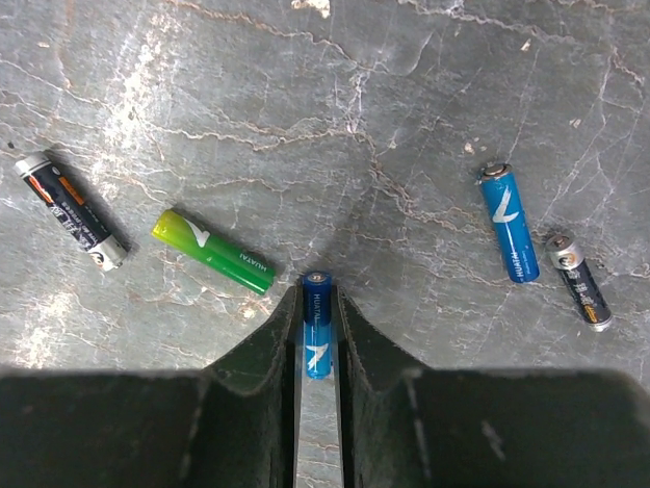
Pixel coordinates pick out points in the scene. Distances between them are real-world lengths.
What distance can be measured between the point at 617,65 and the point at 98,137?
0.534ft

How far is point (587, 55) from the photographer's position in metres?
0.122

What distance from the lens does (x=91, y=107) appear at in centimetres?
12.4

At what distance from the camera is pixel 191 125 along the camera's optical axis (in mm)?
127

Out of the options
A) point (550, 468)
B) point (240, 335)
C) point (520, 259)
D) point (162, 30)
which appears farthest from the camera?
point (240, 335)

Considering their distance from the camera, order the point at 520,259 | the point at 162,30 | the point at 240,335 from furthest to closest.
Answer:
the point at 240,335
the point at 520,259
the point at 162,30

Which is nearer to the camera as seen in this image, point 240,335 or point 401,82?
point 401,82

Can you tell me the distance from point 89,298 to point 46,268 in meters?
0.018

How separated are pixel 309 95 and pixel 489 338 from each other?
11.6 cm

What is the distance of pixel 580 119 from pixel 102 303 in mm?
178

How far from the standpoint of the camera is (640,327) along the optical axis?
16.3cm

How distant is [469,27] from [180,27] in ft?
0.276

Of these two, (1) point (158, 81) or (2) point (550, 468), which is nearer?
(2) point (550, 468)

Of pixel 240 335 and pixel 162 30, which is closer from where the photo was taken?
pixel 162 30

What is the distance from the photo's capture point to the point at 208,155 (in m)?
0.131

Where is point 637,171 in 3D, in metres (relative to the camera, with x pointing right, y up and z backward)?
(0.106, 0.025, -0.137)

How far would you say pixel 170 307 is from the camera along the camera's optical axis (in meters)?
0.153

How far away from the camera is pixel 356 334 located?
0.098 m

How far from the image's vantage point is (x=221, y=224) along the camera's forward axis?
0.459 feet

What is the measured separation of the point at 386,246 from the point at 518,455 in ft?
0.382

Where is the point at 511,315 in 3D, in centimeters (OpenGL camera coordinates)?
(7.3, -2.8, -15.9)

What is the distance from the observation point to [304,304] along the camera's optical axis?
0.146m

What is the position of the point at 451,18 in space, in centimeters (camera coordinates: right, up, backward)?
(3.7, 6.6, -11.7)
